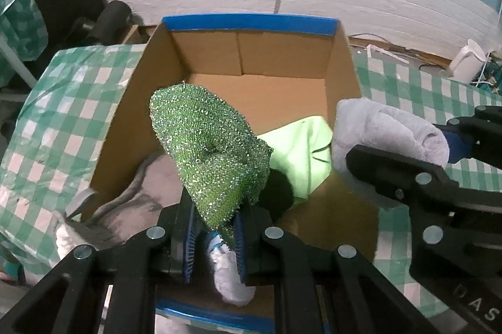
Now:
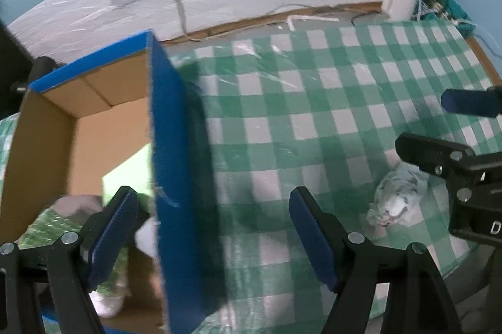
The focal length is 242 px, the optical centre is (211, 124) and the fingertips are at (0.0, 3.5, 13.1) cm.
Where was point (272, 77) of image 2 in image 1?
[394, 100]
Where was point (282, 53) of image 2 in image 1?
[402, 83]
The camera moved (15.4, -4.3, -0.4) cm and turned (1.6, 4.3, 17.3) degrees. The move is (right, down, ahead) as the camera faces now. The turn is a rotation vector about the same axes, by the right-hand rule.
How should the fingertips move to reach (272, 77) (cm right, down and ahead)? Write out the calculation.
Same point in image 1: (394, 100)
Lens distortion: too large to triangulate
Depth ≈ 31.9 cm
Right of the camera ≈ 8.2 cm
Down from the camera ≈ -6.4 cm
From the fingertips = (right, down, depth) − fingertips = (8.2, -6.4, 31.9) − (0.0, 3.5, 13.1) = (8.2, -9.9, 18.8) cm
If I closed now, would that point be between the fingertips? no
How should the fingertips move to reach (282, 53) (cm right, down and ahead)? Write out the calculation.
Same point in image 1: (402, 83)
Lens distortion: too large to triangulate
Depth ≈ 33.0 cm
Right of the camera ≈ 10.3 cm
Down from the camera ≈ -10.3 cm
From the fingertips = (right, down, depth) − fingertips = (10.3, -10.3, 33.0) − (0.0, 3.5, 13.1) = (10.3, -13.8, 19.9) cm
If I closed now, would that point be between the fingertips? no
